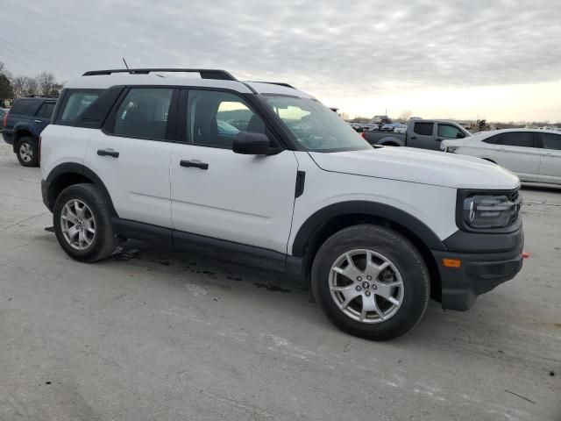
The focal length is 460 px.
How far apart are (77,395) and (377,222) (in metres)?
2.22

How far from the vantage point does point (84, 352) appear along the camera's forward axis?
2.98 meters

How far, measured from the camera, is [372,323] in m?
3.22

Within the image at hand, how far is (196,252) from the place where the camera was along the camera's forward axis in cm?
400

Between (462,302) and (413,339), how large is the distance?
0.52m

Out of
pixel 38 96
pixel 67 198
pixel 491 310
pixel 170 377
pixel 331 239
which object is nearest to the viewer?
pixel 170 377

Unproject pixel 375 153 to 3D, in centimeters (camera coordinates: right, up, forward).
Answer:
(75, 45, 360)

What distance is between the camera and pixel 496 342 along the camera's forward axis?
11.0 ft

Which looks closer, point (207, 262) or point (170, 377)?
point (170, 377)

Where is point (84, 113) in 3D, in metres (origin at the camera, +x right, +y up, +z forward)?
(-1.99, 0.98, 4.62)

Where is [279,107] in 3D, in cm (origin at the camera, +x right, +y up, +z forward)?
(-1, 86, 382)

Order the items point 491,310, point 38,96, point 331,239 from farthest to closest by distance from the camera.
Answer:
1. point 38,96
2. point 491,310
3. point 331,239

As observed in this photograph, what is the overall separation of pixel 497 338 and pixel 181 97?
3.24 metres

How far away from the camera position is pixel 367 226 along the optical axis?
3236 millimetres

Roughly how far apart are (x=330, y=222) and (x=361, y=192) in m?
0.37

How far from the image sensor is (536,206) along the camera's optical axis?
913cm

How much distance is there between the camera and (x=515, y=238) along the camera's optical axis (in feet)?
10.1

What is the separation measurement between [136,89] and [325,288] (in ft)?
8.72

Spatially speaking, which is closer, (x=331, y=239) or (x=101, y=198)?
(x=331, y=239)

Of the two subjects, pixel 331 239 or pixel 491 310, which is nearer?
pixel 331 239

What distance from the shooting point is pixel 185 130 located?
398 centimetres

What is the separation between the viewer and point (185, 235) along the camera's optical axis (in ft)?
13.2

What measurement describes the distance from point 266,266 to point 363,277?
32.0 inches
